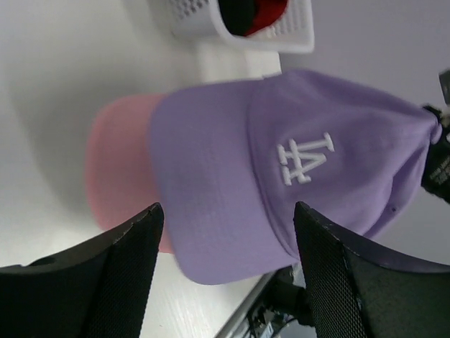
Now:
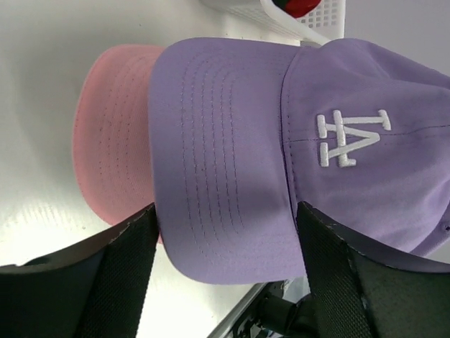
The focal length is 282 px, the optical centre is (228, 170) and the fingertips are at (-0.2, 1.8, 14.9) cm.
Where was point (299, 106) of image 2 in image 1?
[262, 140]
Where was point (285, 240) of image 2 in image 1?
[268, 242]
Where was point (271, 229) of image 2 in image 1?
[255, 235]
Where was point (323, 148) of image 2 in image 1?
[285, 171]
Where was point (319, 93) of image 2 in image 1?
[276, 127]
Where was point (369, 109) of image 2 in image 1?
[316, 135]
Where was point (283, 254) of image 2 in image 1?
[268, 253]
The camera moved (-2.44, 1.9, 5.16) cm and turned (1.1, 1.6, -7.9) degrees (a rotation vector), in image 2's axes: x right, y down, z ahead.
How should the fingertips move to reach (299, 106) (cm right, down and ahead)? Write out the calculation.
Same point in image 1: (262, 140)
Lens distortion: small
Corrected for the turn = (262, 140) rotated by (-1.1, -1.6, 7.9) degrees = (257, 150)
Shift in y = 150 - 106 = 44 px
Pixels from centre = 150 - 170 = -20 px
Depth = (focal length · move down - pixels from centre · move ahead) / shift = (282 · 1.9 - (-20) · 5.16) / 44 = (535.8 - (-103.2)) / 44 = 639 / 44 = 14.5 cm
Right of the camera = (x - centre x) · depth / focal length = (299 - 228) · 14.5 / 282 = 3.7 cm
Down from the camera = (y - centre y) · depth / focal length = (106 - 170) · 14.5 / 282 = -3.3 cm
From the fingertips = (right, down, depth) - fingertips = (3.7, -3.3, 14.5) - (-0.2, 1.8, 14.9) = (3.9, -5.1, -0.4) cm
Between the fingers? no
